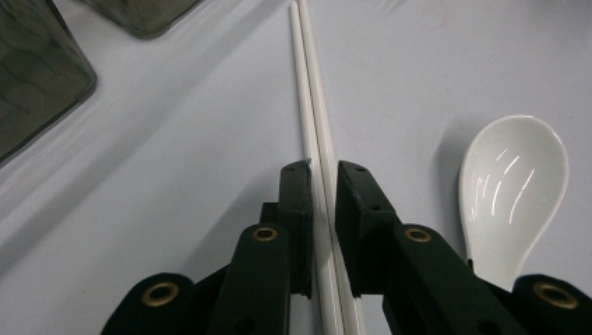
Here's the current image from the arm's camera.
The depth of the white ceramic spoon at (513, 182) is 113 mm.
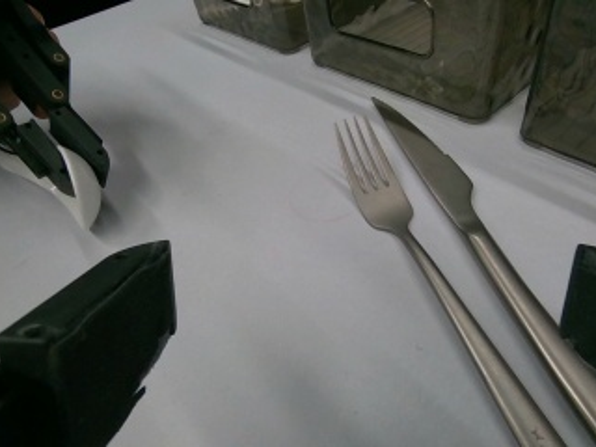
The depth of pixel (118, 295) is 65 mm.
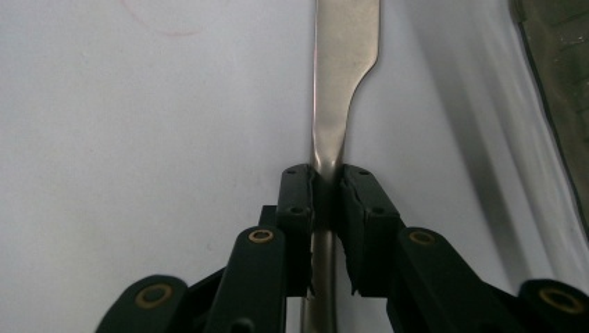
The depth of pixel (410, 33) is 97 mm.
